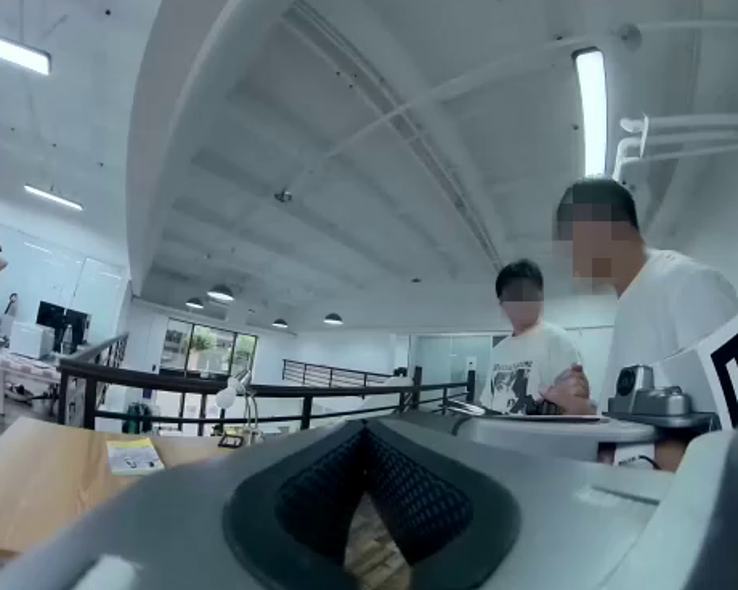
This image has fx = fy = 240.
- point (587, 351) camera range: 3.8 m.
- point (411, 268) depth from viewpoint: 5.9 m.
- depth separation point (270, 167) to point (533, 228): 0.5 m.
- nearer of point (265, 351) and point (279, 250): Point (279, 250).
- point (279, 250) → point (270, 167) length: 2.6 m.
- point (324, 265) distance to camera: 6.2 m.
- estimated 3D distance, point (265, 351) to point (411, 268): 5.2 m.
